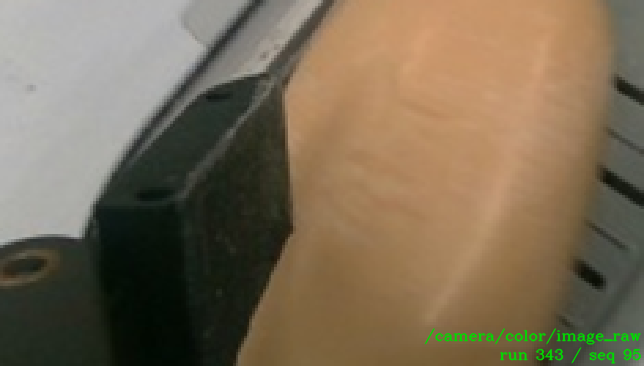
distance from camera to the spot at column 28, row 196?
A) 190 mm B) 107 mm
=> A
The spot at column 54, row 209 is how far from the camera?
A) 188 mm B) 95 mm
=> A
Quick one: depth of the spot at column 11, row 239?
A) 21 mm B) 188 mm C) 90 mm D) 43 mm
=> B
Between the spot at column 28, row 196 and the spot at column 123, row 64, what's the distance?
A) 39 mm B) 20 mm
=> A
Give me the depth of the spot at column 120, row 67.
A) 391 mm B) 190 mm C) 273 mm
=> B
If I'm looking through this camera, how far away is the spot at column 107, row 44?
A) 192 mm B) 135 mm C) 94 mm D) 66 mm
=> A
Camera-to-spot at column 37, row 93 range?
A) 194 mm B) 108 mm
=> A
